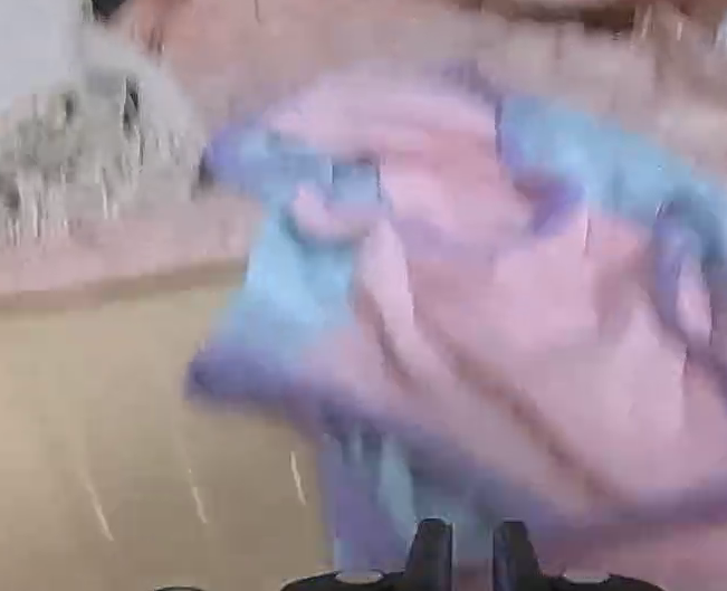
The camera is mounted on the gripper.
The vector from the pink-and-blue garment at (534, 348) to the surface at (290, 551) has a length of 10.4 centimetres.
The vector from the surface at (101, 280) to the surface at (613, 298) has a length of 21.8 centimetres.
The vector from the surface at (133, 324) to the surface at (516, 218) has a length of 16.8 centimetres.
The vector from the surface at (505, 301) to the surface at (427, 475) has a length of 8.9 centimetres.
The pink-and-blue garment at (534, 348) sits 26.6 centimetres from the camera.
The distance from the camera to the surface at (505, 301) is 29.0 centimetres.
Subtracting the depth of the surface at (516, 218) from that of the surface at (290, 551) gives -14.4 centimetres.
